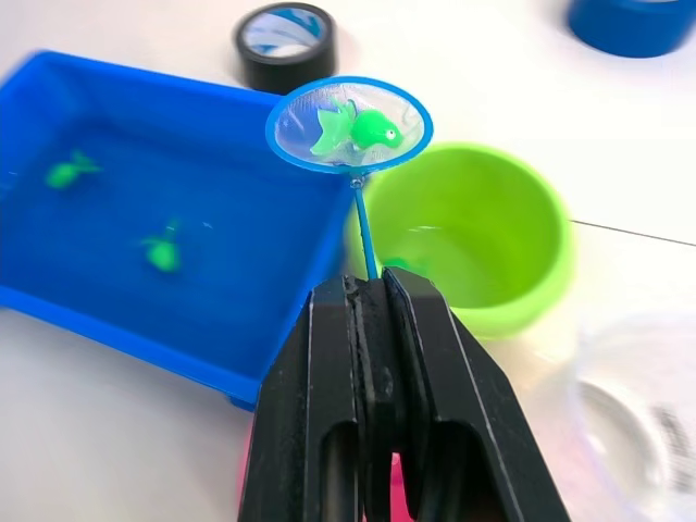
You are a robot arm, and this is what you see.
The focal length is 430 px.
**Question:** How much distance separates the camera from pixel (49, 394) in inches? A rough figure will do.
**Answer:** 10 in.

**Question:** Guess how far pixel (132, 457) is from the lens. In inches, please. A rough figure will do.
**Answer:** 10 in.

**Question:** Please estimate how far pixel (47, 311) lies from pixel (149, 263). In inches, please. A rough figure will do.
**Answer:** 3 in.

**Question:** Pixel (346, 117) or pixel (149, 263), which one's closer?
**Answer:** Pixel (346, 117).

